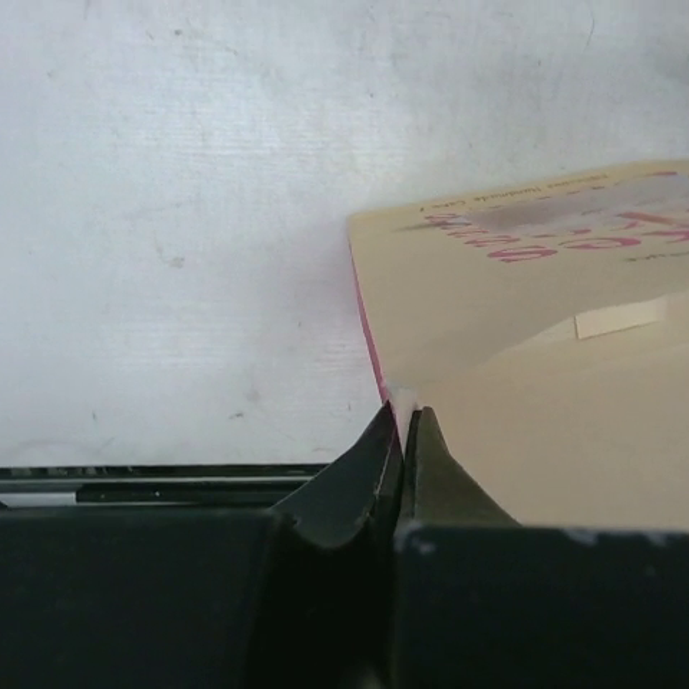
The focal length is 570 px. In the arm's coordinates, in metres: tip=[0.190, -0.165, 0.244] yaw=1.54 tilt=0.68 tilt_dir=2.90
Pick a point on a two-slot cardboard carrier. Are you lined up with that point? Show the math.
Two-slot cardboard carrier: pixel (609, 388)
Spot straight below the gripper: (367, 298)
Error right in the image ≈ 0.138 m
Error up in the image ≈ -0.045 m
Image right, in the arm's axes = (cos(yaw), sin(yaw)) = (cos(1.54), sin(1.54)) = (0.031, 1.000)
Image up, in the arm's axes = (-sin(yaw), cos(yaw)) = (-1.000, 0.031)
Move = error right × image right + error up × image up = 0.138 × (0.031, 1.000) + (-0.045) × (-1.000, 0.031) = (0.049, 0.137) m
New position = tip + move = (0.190, -0.165) + (0.049, 0.137) = (0.239, -0.028) m
Distance to move = √(0.049² + 0.137²) = 0.145 m
Lined up (within 0.02 m)? 0.145 ≥ 0.02, so no
